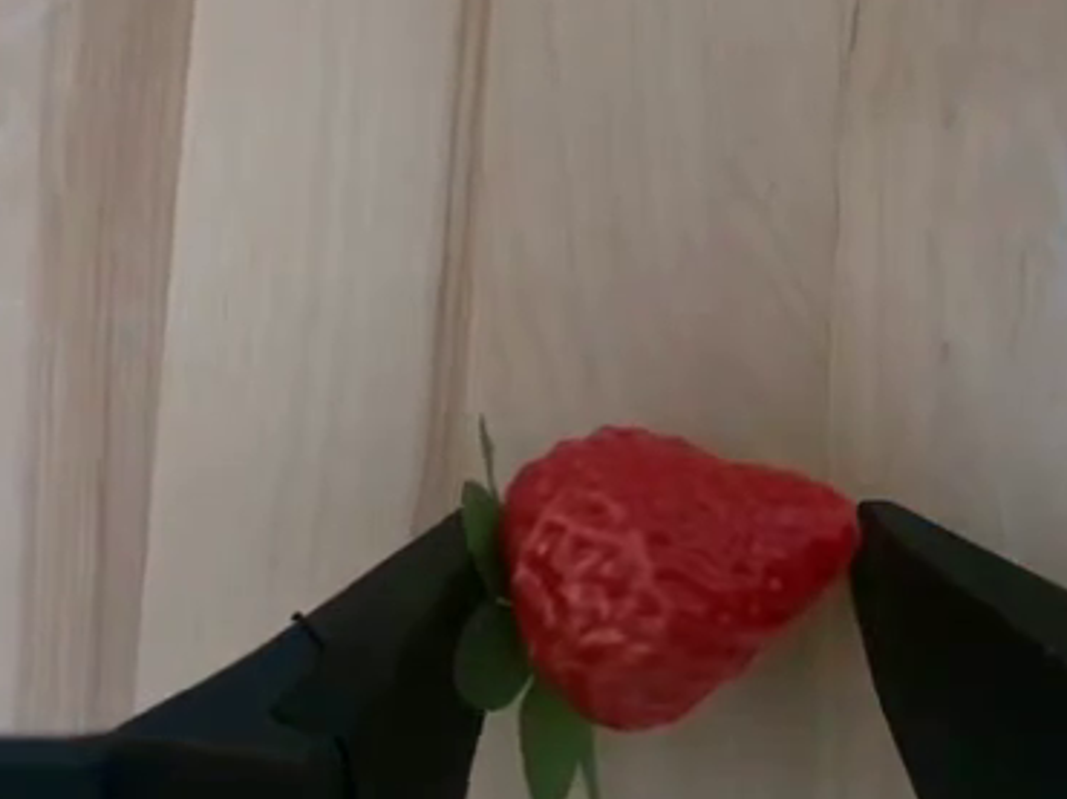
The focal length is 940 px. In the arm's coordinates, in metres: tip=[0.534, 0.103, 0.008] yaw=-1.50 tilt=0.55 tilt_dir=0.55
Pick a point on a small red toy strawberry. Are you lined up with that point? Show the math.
Small red toy strawberry: at (650, 575)
Spot straight below the gripper: (673, 542)
Gap right in the image: about 0.002 m
Gap up in the image: about -0.002 m
Image right, in the arm's axes = (cos(yaw), sin(yaw)) = (cos(-1.50), sin(-1.50)) = (0.071, -0.997)
Image up, in the arm's axes = (-sin(yaw), cos(yaw)) = (0.997, 0.071)
Move = gap right * image right + gap up * image up = 0.002 * (0.071, -0.997) + (-0.002) * (0.997, 0.071) = (-0.002, -0.002) m
New position = tip + move = (0.534, 0.103) + (-0.002, -0.002) = (0.532, 0.101) m
Length of the move = sqrt((-0.002)^2 + (-0.002)^2) = 0.003 m
Lined up (within 0.02 m)? 0.003 < 0.02, so yes
